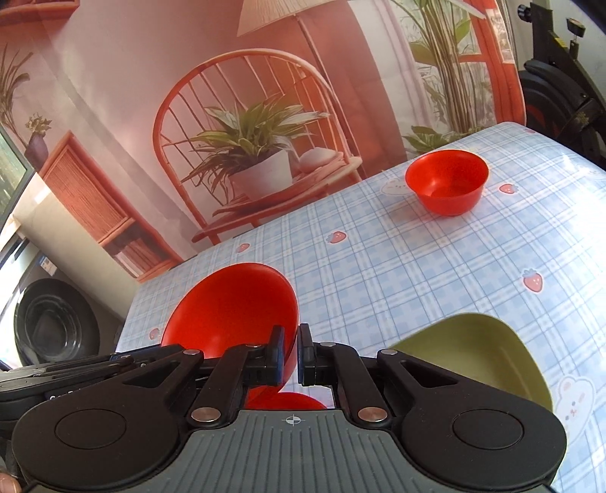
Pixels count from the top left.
> What is the distance between the camera and the spot at x=262, y=58, in inches? Tell me briefly.
17.3 in.
> Find out if the spot at x=196, y=161 is farther than 50 in from the camera
(Y/N)
N
> How far away from the viewer does the spot at x=346, y=204 sit, in inches? Tell me briefly.
It's about 17.9 in away.
